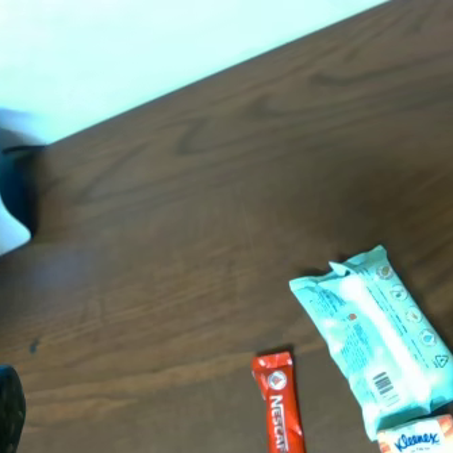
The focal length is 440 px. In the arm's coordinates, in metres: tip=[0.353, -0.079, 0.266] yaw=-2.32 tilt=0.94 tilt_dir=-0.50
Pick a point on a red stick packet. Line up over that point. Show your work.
Red stick packet: at (271, 365)
Where the gripper would land: (351, 447)
Offset right in the picture ≈ -0.059 m
Offset up in the picture ≈ 0.062 m
Picture right, in the arm's axes = (cos(yaw), sin(yaw)) = (cos(-2.32), sin(-2.32)) = (-0.681, -0.732)
Picture up, in the arm's axes = (-sin(yaw), cos(yaw)) = (0.732, -0.681)
Move = offset right × picture right + offset up × picture up = -0.059 × (-0.681, -0.732) + 0.062 × (0.732, -0.681) = (0.086, 0.001) m
New position = tip + move = (0.353, -0.079) + (0.086, 0.001) = (0.439, -0.078) m
Length of the move = √(0.086² + 0.001²) = 0.086 m
Lined up before the move (within 0.02 m)? 0.086 ≥ 0.02, so no
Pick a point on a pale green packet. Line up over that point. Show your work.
Pale green packet: at (403, 371)
Where the gripper would land: (351, 447)
Offset right in the picture ≈ 0.044 m
Offset up in the picture ≈ 0.049 m
Picture right, in the arm's axes = (cos(yaw), sin(yaw)) = (cos(-2.32), sin(-2.32)) = (-0.681, -0.732)
Picture up, in the arm's axes = (-sin(yaw), cos(yaw)) = (0.732, -0.681)
Move = offset right × picture right + offset up × picture up = 0.044 × (-0.681, -0.732) + 0.049 × (0.732, -0.681) = (0.006, -0.066) m
New position = tip + move = (0.353, -0.079) + (0.006, -0.066) = (0.359, -0.145) m
Length of the move = √(0.006² + (-0.066)²) = 0.066 m
Lined up before the move (within 0.02 m)? 0.066 ≥ 0.02, so no
